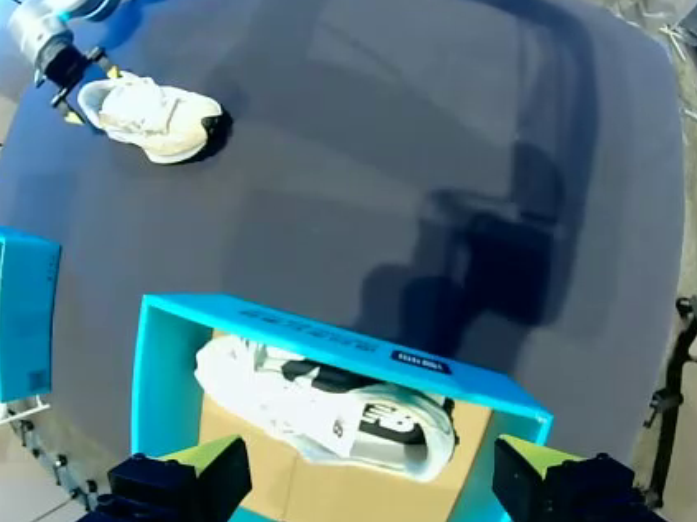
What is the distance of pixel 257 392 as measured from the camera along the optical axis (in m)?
0.312

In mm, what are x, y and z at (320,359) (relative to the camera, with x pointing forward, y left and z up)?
(252, 21, -73)

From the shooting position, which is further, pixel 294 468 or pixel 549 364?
pixel 294 468

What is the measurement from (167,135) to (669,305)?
715 mm

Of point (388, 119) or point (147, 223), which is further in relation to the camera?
point (147, 223)

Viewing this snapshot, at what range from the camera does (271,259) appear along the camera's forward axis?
16.42 inches

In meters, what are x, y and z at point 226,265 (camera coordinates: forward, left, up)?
(0.428, 0.156, -0.003)

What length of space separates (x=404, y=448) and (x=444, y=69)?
0.465m

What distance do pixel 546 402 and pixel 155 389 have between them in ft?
1.455

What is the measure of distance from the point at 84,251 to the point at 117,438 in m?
0.329

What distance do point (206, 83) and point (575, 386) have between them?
67.5cm

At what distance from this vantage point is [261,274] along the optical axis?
0.417 m

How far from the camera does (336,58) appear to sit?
43.4 centimetres

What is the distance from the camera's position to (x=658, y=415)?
88.7 cm

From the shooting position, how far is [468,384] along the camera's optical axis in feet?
0.859

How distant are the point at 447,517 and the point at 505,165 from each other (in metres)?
0.447

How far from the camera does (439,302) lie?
0.376m

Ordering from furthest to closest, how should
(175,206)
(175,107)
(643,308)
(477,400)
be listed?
(175,206) → (175,107) → (643,308) → (477,400)

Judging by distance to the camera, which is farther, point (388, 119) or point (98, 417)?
point (98, 417)

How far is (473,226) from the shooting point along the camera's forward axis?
37.9 centimetres

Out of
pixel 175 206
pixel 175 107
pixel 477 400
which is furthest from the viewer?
pixel 175 206

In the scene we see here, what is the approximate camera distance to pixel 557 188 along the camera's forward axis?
365 millimetres

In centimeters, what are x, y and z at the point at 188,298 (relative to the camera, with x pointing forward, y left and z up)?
(32.4, 16.1, -3.4)
